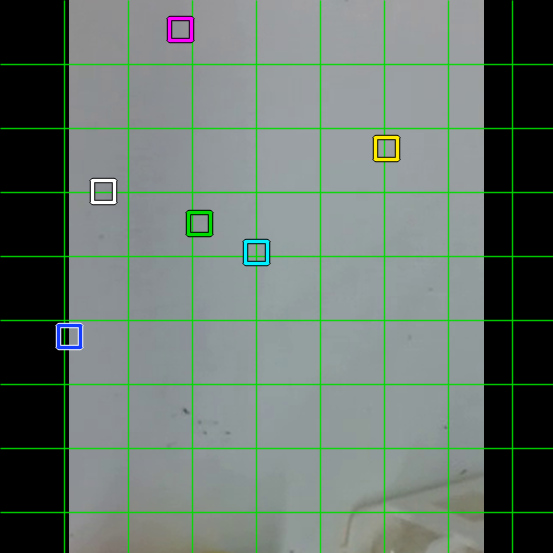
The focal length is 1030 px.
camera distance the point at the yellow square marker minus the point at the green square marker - 6.4 centimeters
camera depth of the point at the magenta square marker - 30.4 centimeters
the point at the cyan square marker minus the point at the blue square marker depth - 4.9 centimeters
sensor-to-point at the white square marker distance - 29.1 centimeters
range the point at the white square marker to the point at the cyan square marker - 6.5 centimeters
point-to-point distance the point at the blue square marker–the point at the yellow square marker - 14.8 centimeters
